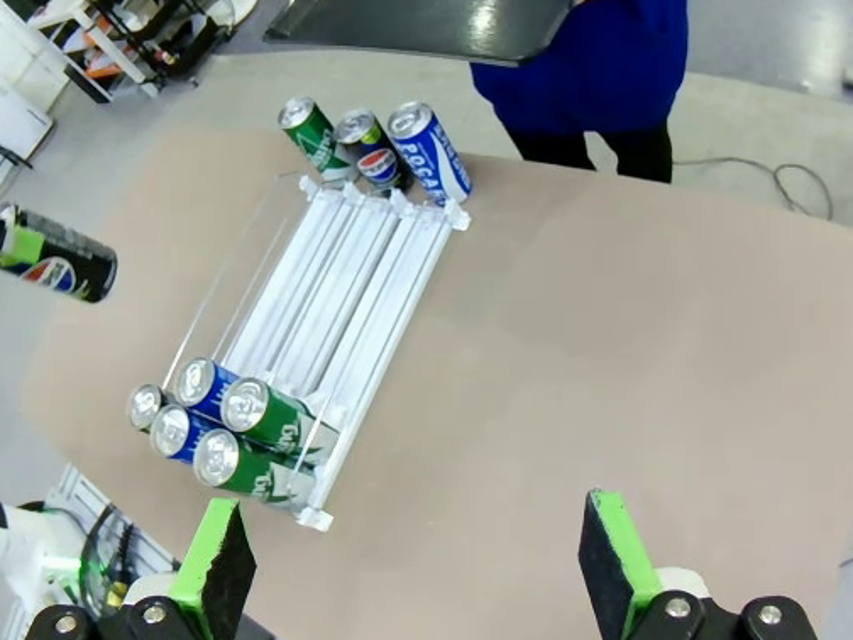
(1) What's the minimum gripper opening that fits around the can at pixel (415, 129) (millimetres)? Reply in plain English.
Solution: Probably around 53 millimeters.
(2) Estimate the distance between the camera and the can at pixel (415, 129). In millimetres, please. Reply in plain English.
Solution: That's 615 millimeters.
